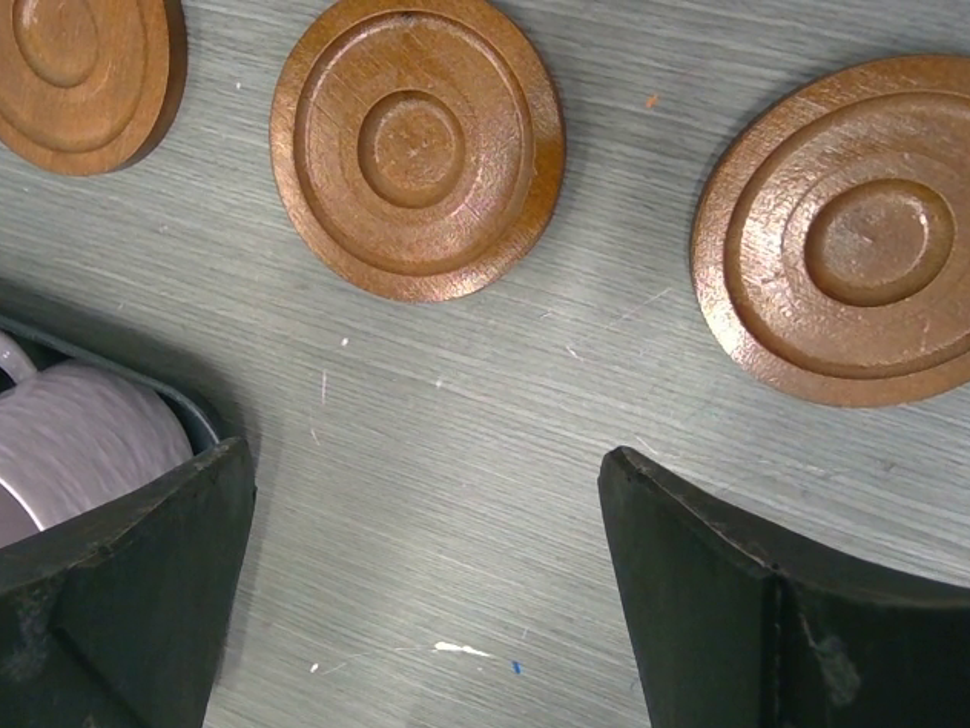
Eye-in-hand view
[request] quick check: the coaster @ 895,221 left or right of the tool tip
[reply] Right
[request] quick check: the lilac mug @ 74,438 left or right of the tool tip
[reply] Left
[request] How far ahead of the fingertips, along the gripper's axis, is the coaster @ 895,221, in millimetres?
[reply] 86 mm
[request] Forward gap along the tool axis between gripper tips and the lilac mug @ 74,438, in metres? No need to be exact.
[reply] 0.07 m
